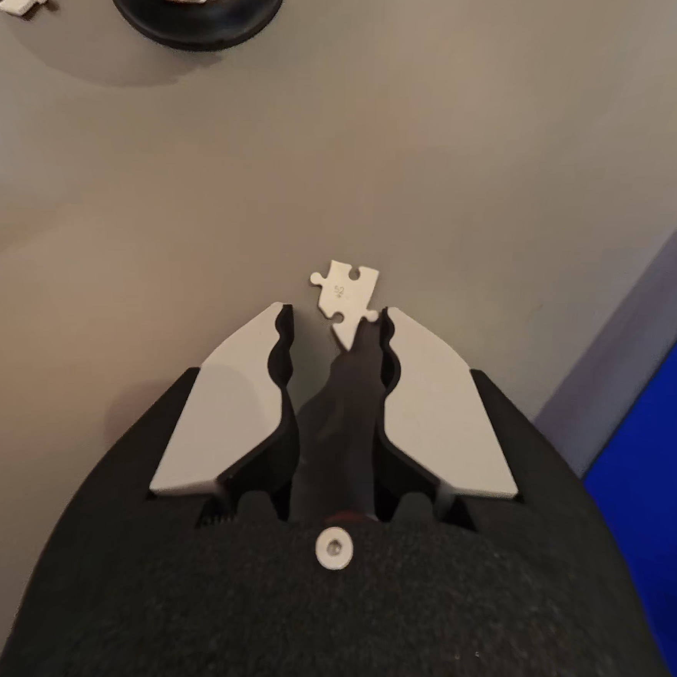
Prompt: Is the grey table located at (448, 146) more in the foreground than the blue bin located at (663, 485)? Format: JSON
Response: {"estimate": false}

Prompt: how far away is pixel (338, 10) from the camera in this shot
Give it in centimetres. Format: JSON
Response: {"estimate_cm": 16.5}

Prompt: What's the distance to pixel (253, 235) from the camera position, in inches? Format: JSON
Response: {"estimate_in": 5.8}

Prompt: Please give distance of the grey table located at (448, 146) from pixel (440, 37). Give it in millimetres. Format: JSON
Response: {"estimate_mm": 65}

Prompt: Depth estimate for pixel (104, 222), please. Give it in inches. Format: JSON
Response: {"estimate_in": 5.7}

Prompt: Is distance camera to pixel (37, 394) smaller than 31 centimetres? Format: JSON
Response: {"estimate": true}

